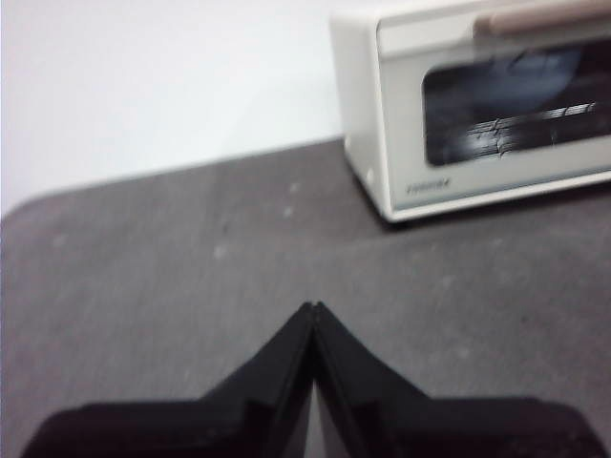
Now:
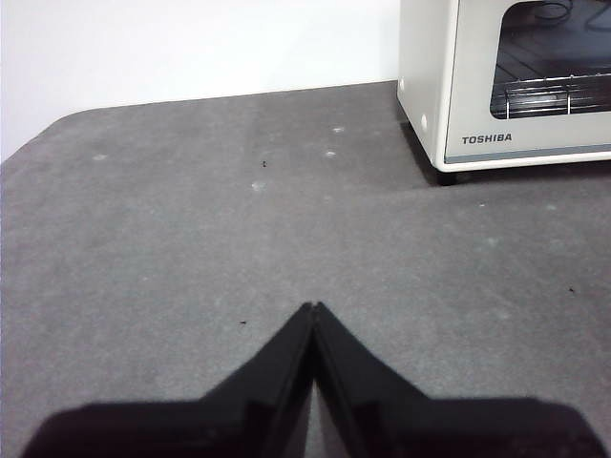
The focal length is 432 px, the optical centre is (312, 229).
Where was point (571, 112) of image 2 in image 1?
[502, 153]
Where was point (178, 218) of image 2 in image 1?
[142, 292]
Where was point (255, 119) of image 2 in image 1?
[214, 186]
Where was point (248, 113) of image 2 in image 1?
[207, 180]
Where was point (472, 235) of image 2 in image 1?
[428, 277]
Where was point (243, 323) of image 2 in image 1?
hidden
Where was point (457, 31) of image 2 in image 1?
[387, 96]
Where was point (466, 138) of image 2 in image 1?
[409, 187]
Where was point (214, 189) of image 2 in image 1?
[177, 259]
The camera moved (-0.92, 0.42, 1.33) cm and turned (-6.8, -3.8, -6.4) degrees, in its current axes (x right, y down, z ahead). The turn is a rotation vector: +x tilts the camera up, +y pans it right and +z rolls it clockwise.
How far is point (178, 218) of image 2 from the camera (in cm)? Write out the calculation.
Same point in image 1: (142, 292)
Lens distortion: small
Corrected for the turn = (142, 292) rotated by (6.8, 3.8, 6.4) degrees = (172, 222)
Disparity in x = 172 − 178 = -6 px, too small to triangulate
Depth ≈ 40.0 cm
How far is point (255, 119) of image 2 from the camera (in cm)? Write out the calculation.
Same point in image 1: (214, 186)
Lens distortion: small
Corrected for the turn = (214, 186) rotated by (6.8, 3.8, 6.4) degrees = (250, 125)
Disparity in y = 125 − 119 = 6 px, too small to triangulate
Depth ≈ 60.3 cm
